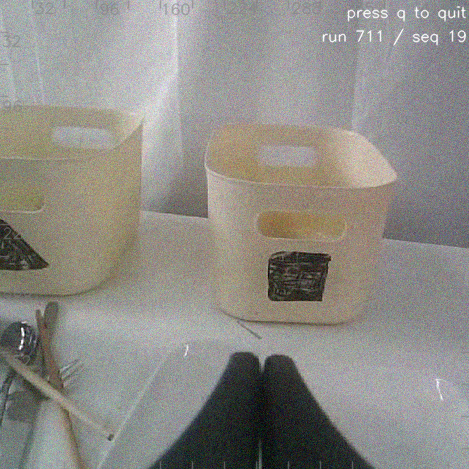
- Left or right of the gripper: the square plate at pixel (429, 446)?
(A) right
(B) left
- A
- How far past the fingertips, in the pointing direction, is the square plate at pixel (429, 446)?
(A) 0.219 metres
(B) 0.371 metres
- A
